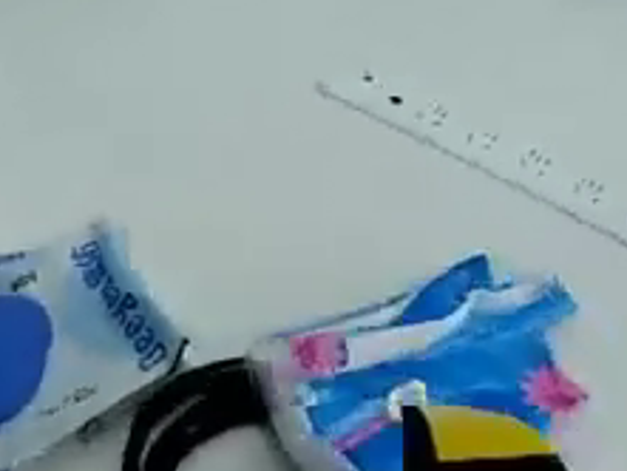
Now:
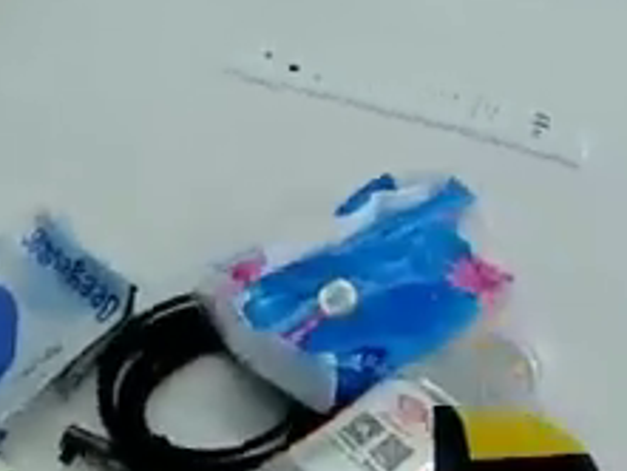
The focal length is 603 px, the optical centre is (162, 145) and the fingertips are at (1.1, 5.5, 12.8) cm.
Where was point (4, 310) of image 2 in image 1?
[37, 329]
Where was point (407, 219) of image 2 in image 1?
[500, 325]
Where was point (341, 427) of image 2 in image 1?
out of view
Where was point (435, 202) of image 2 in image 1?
[533, 309]
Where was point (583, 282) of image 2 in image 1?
out of view
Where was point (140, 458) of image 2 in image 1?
out of view
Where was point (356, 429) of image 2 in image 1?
out of view
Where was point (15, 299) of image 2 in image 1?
[51, 319]
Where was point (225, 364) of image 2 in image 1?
[267, 444]
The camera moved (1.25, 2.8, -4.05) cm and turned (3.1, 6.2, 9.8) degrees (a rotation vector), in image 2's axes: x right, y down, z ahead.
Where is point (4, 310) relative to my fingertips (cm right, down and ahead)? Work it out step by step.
In image 1: (37, 329)
Lens distortion: small
Without the rotation = (37, 329) rotated by (-3.1, -6.2, -9.8) degrees = (2, 396)
Shift in y = 396 − 310 = 86 px
Pixels from centre = 396 − 145 = 251 px
Depth = (focal length × move down − pixels from centre × move ahead) ÷ shift = (603 × 2.8 − 251 × (-4.05)) ÷ 86 = (1688.4 − (-1016.55)) ÷ 86 = 2704.95 ÷ 86 = 31.5 cm
Right of the camera ≈ -8.7 cm
Down from the camera ≈ 9.1 cm
Offset = (right, down, depth) − fingertips = (-8.7, 9.1, 31.5) − (1.1, 5.5, 12.8) = (-9.8, 3.6, 18.7) cm
If I closed now, would that point be between the fingertips? no
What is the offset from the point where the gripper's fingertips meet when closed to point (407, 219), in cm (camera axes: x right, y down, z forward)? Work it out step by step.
In image 1: (500, 325)
Lens distortion: too large to triangulate
Depth ≈ 25.7 cm
Right of the camera ≈ 11.1 cm
Down from the camera ≈ 3.4 cm
Offset = (right, down, depth) − fingertips = (11.1, 3.4, 25.7) − (1.1, 5.5, 12.8) = (10.0, -2.1, 12.9) cm
If I closed now, would that point be between the fingertips? no
